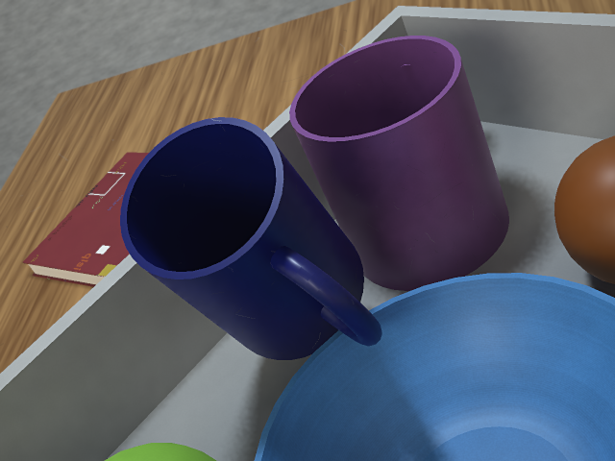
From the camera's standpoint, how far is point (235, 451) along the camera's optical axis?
1.336 ft

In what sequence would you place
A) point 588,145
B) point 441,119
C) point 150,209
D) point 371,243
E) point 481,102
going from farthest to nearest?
1. point 481,102
2. point 588,145
3. point 371,243
4. point 441,119
5. point 150,209

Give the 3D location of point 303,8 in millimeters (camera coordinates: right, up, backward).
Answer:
(-13, 684, -2709)

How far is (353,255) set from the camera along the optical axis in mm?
391

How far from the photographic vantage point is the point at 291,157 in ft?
1.573

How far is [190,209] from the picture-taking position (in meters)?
0.383

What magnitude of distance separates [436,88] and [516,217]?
3.09 inches

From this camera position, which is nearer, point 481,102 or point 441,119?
point 441,119

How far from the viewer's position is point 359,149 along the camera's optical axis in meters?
0.391

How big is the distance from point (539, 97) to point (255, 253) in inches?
9.42

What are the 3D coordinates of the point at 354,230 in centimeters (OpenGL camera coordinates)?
(2.3, 0.0, -43.4)

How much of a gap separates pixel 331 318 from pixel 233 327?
0.135 ft

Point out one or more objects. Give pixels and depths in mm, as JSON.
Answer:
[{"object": "mug", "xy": [407, 169], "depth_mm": 396}]

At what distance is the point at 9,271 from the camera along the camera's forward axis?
0.619 meters

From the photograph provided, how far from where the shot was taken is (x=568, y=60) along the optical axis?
0.456 meters

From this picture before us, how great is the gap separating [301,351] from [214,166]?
8.9cm

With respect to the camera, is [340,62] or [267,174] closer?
[267,174]

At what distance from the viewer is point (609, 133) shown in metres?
0.472
